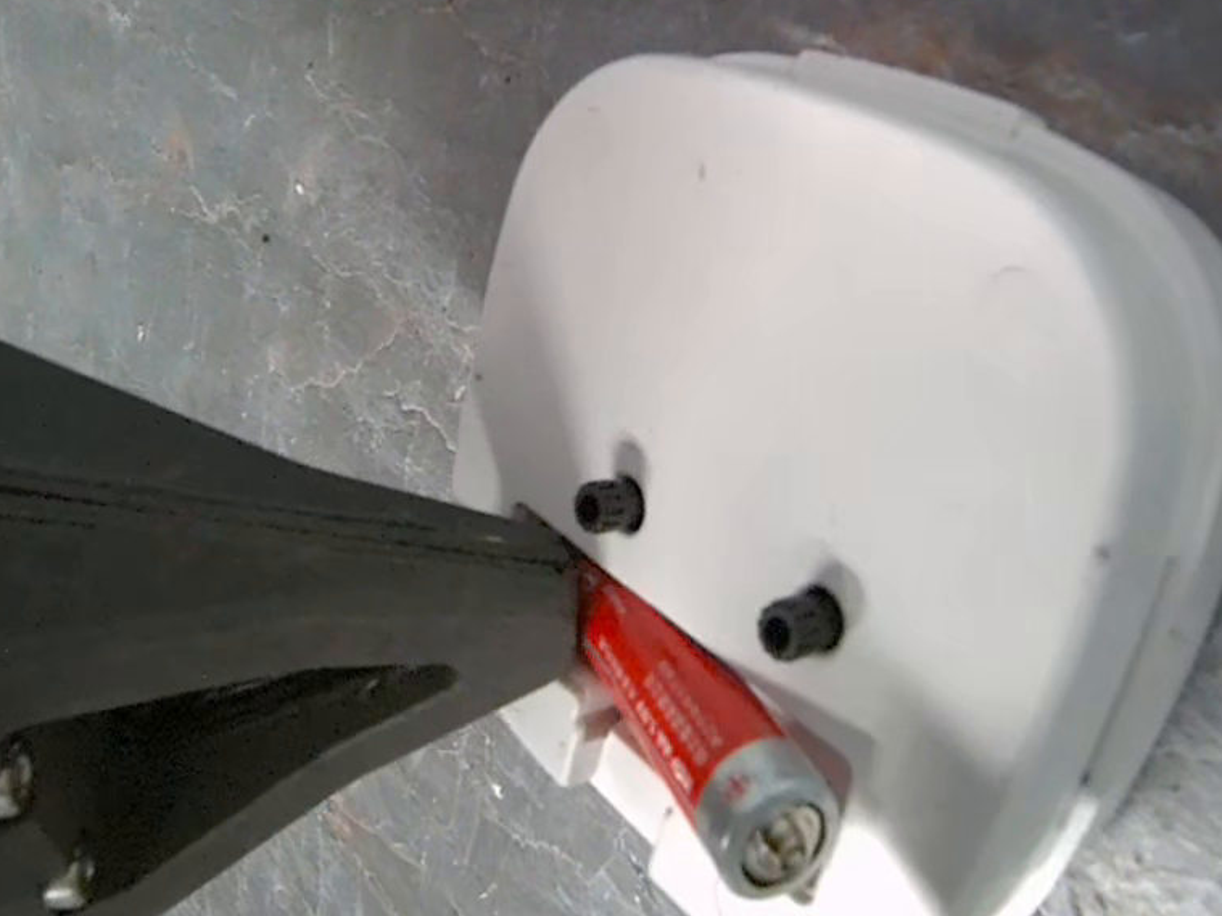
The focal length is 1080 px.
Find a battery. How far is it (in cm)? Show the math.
Position in the image: (744, 784)
Edge pixels: (604, 574), (809, 881)
Apparent size = sqrt((809 - 604)^2 + (881 - 574)^2) = 369 px
Real size: about 4.2 cm
Depth = focal length * real size / apparent size = 1080 * 4.2 / 369 = 12.3 cm
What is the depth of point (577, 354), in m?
0.142
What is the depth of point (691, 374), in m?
0.128
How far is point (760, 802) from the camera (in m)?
0.111
